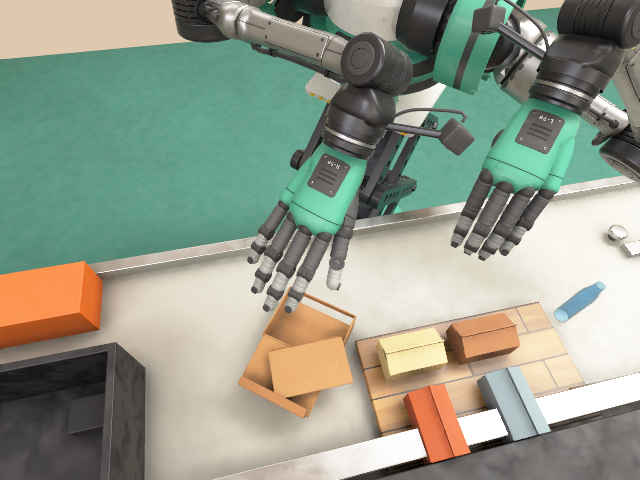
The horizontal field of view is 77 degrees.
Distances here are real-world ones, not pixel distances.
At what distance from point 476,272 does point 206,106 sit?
74.98 inches

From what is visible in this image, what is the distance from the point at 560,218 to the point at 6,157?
2.382 m

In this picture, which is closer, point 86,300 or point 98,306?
point 86,300

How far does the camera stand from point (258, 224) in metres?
1.820

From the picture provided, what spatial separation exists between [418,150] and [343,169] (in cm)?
180.5

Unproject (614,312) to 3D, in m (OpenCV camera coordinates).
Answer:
(0.565, 0.139, 0.776)

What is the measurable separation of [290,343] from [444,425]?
281 millimetres

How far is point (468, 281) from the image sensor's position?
0.804 meters

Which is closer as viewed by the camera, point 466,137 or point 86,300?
point 466,137

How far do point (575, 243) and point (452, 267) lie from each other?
284 mm

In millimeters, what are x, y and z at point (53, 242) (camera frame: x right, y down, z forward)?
(-1143, 11, 1735)

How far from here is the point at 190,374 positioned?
0.687 metres

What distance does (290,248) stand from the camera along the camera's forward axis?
0.435 m

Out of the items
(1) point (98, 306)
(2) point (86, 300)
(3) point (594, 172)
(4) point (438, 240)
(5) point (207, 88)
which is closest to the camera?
(2) point (86, 300)

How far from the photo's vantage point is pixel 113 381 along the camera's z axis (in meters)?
0.553

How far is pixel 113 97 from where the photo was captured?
2.273m

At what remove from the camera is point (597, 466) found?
1.889 ft

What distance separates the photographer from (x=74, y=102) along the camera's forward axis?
2239 mm

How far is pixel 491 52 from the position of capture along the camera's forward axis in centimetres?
60.2

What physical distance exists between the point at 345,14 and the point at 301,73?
72.79 inches

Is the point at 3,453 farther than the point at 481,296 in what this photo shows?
No

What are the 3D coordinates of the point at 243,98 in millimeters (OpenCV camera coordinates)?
(-436, -806, 2303)

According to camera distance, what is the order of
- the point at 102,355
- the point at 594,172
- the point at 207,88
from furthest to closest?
the point at 207,88 > the point at 594,172 > the point at 102,355
